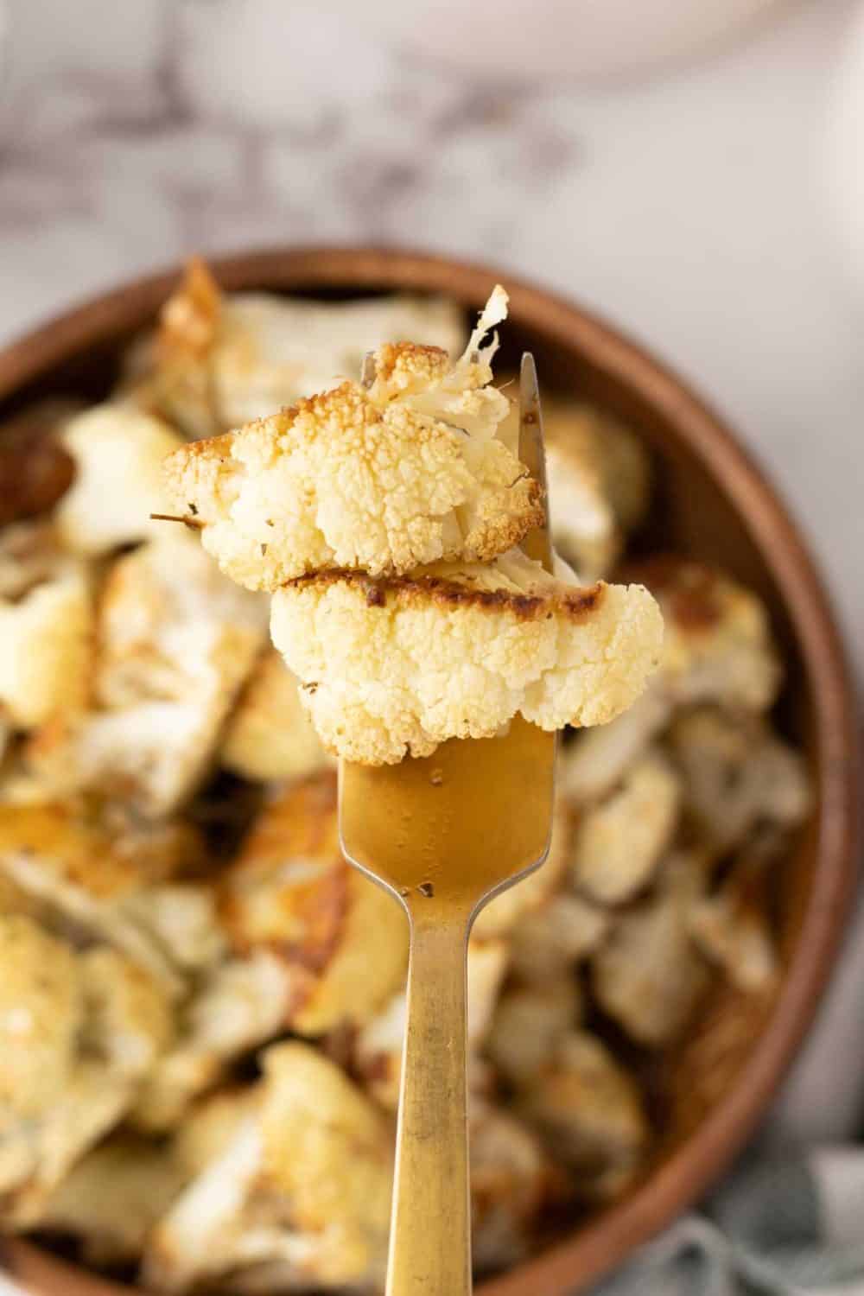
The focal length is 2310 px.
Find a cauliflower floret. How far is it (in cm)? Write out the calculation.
Location: (461, 655)
Edges: (287, 658), (659, 643)
Size in the image = sqrt((659 - 287)**2 + (658 - 643)**2) = 372 px
True size ~ 4.1 cm
Distance from the camera = focal length * true size / size in the image = 2310 * 4.1 / 372 = 25.5 cm
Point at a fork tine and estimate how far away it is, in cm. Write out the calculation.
Location: (532, 458)
Edges: (524, 352), (548, 569)
Size in the image = sqrt((548 - 524)**2 + (569 - 352)**2) = 218 px
True size ~ 2.6 cm
Distance from the camera = focal length * true size / size in the image = 2310 * 2.6 / 218 = 27.6 cm
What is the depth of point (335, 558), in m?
0.251
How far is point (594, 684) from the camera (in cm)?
25.7
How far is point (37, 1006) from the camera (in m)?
0.353
